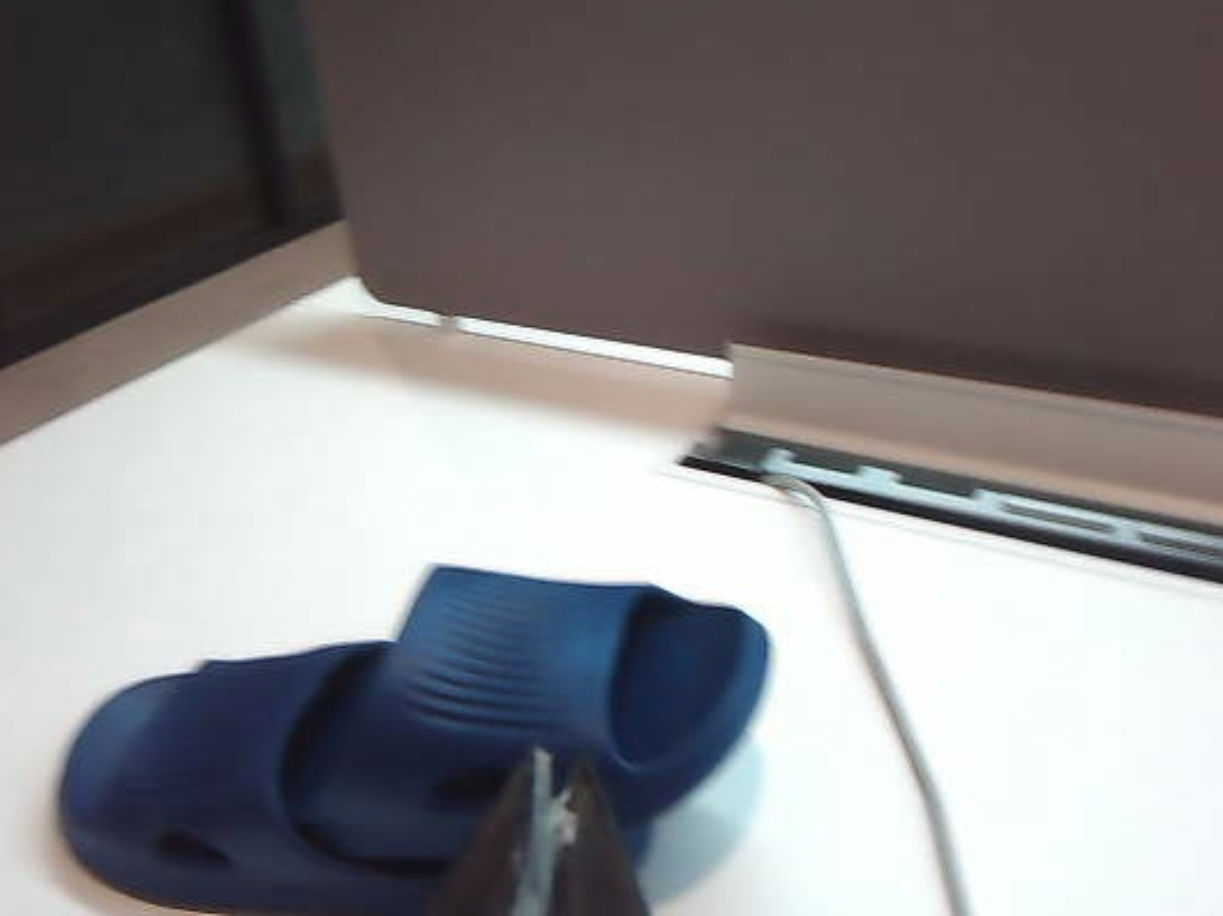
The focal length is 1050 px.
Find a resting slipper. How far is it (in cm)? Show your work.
Location: (314, 778)
Endpoints: (88, 866), (750, 618)
Apparent size = √((750 − 88)² + (866 − 618)²) = 707 px
Real size ≈ 30.8 cm
Distance = focal length × real size / apparent size = 1050 × 30.8 / 707 = 45.7 cm
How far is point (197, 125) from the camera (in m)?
3.457
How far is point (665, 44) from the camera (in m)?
0.745
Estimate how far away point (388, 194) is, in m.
0.946
